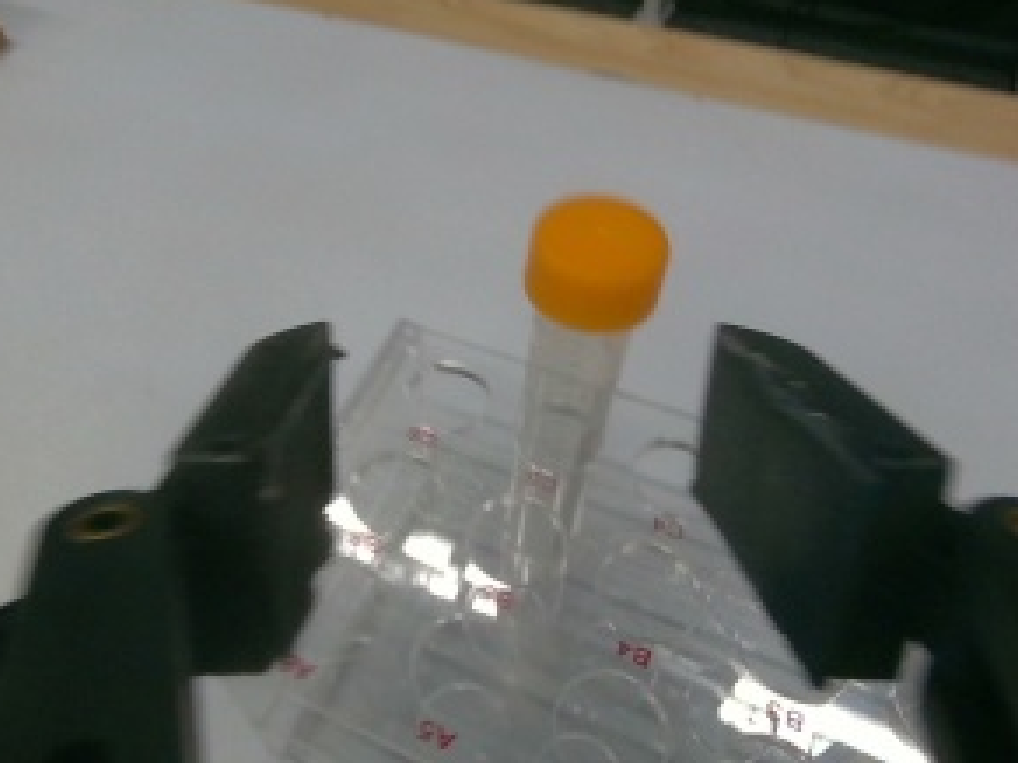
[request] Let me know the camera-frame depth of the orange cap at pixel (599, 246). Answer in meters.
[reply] Roughly 0.112m.
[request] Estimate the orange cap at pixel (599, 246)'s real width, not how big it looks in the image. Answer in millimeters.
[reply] Roughly 20mm.
